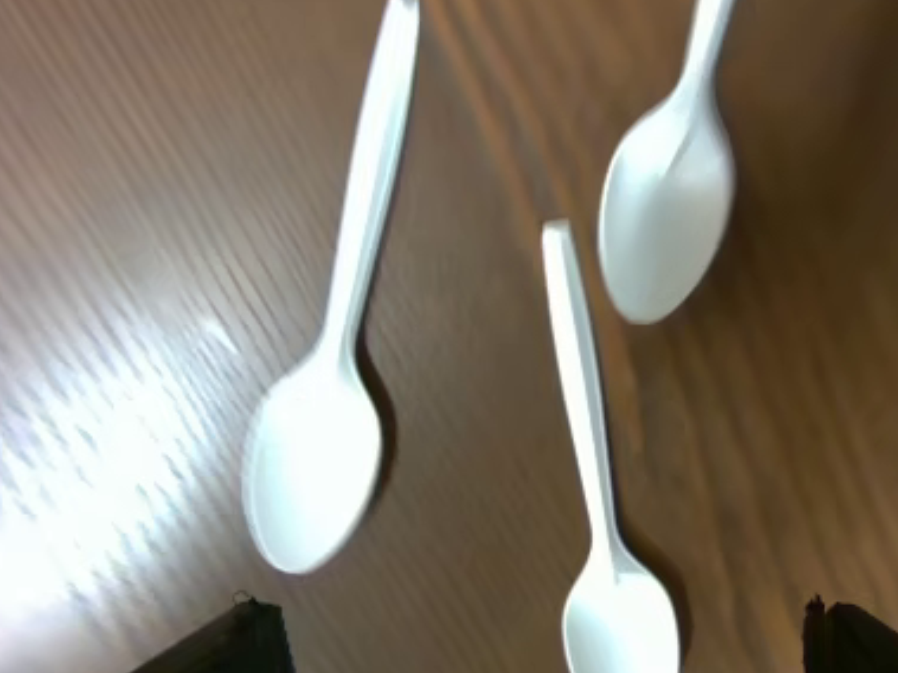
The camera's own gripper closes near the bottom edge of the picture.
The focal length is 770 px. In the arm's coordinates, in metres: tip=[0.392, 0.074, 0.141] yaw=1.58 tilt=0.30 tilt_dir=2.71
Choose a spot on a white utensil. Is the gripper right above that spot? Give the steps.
White utensil: at (313, 432)
Going straight down, the gripper lands at: (474, 391)
Gap right in the image: about -0.048 m
Gap up in the image: about -0.010 m
Image right, in the arm's axes = (cos(yaw), sin(yaw)) = (cos(1.58), sin(1.58)) = (-0.009, 1.000)
Image up, in the arm's axes = (-sin(yaw), cos(yaw)) = (-1.000, -0.009)
Move = gap right * image right + gap up * image up = -0.048 * (-0.009, 1.000) + (-0.010) * (-1.000, -0.009) = (0.010, -0.048) m
New position = tip + move = (0.392, 0.074) + (0.010, -0.048) = (0.402, 0.026) m
Distance to move = sqrt(0.010^2 + (-0.048)^2) = 0.049 m
Lined up (within 0.02 m)? 0.049 >= 0.02, so no
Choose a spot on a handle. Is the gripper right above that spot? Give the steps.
Handle: at (562, 266)
Going straight down, the gripper lands at: (474, 391)
Gap right in the image: about 0.027 m
Gap up in the image: about 0.039 m
Image right, in the arm's axes = (cos(yaw), sin(yaw)) = (cos(1.58), sin(1.58)) = (-0.009, 1.000)
Image up, in the arm's axes = (-sin(yaw), cos(yaw)) = (-1.000, -0.009)
Move = gap right * image right + gap up * image up = 0.027 * (-0.009, 1.000) + 0.039 * (-1.000, -0.009) = (-0.039, 0.027) m
New position = tip + move = (0.392, 0.074) + (-0.039, 0.027) = (0.353, 0.101) m
Distance to move = sqrt((-0.039)^2 + 0.027^2) = 0.047 m
Lined up (within 0.02 m)? 0.047 >= 0.02, so no
